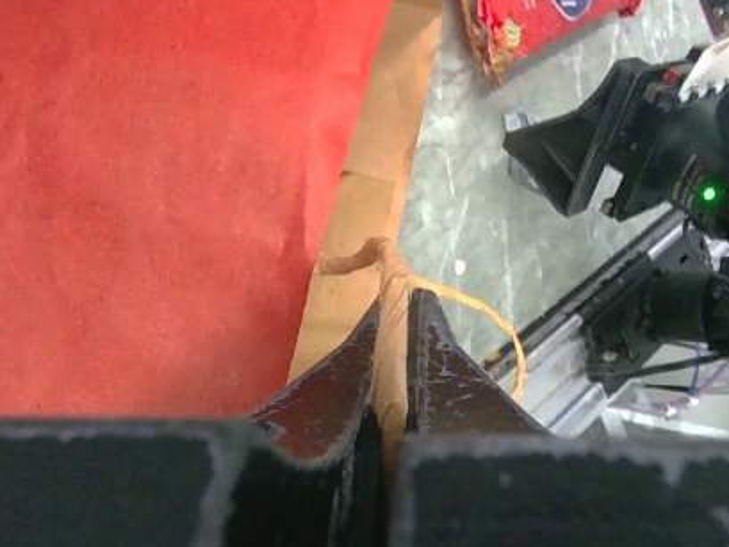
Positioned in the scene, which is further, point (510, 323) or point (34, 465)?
point (510, 323)

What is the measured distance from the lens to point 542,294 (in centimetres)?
55.3

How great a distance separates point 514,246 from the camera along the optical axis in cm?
53.5

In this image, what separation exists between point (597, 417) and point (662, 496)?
0.597 metres

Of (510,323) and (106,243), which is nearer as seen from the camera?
(106,243)

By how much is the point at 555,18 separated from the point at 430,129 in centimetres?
12.3

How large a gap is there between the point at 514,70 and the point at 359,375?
0.485m

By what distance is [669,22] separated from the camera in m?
0.653

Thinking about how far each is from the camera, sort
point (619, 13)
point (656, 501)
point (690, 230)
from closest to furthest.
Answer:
point (656, 501) < point (619, 13) < point (690, 230)

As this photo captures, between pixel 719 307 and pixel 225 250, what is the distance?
48.5 centimetres

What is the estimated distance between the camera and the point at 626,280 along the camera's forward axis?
1.963 feet

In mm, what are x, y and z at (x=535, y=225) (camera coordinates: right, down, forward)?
(137, -39, 548)

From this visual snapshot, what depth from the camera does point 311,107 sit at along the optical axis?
0.563 feet

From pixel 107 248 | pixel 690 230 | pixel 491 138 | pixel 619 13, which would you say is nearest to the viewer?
pixel 107 248

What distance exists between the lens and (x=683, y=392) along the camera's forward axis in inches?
26.01

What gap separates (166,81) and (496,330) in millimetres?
398

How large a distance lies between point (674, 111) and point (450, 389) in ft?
1.049

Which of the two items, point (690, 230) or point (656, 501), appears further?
point (690, 230)

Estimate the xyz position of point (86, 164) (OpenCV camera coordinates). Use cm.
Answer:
(-6.5, -2.6, 16.9)

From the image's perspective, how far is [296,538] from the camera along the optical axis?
52mm

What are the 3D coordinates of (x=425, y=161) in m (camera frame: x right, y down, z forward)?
(0.043, -0.079, 0.486)

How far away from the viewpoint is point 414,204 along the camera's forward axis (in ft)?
1.583

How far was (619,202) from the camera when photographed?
1.307ft
